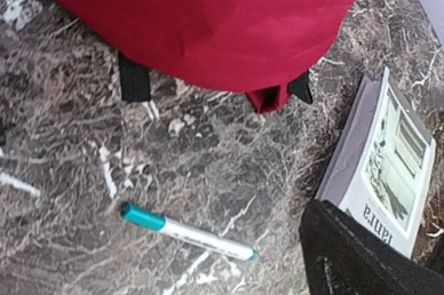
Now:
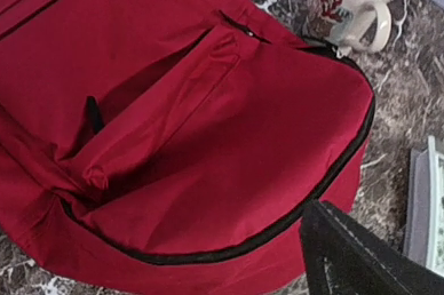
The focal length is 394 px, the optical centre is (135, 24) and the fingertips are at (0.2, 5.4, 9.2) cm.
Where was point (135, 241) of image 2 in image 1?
out of view
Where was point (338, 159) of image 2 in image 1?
out of view
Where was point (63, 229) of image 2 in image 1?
out of view
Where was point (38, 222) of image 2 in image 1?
out of view
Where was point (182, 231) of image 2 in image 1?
out of view
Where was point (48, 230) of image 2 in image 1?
out of view
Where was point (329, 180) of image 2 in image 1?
out of view
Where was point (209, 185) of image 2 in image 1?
out of view
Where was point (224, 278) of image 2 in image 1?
[220, 22]
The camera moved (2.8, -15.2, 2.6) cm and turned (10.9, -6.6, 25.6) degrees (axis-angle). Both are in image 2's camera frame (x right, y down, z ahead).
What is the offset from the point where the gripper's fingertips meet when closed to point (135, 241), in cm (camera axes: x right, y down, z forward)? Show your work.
Same point in image 1: out of view, so can't triangulate
Depth by eye ≈ 23.2 cm
Right of the camera ≈ 0.0 cm
Down from the camera ≈ 14.3 cm
Offset = (right, down, depth) - fingertips = (0.0, 14.3, 23.2) - (0.2, 5.4, 9.2) = (-0.2, 8.9, 14.0) cm
Between the fingers? no
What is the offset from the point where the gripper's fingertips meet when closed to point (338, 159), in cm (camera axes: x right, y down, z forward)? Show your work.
Same point in image 1: out of view, so can't triangulate
Depth by eye ≈ 24.1 cm
Right of the camera ≈ 14.3 cm
Down from the camera ≈ 9.5 cm
Offset = (right, down, depth) - fingertips = (14.3, 9.5, 24.1) - (0.2, 5.4, 9.2) = (14.1, 4.1, 14.9) cm
Between the fingers? no
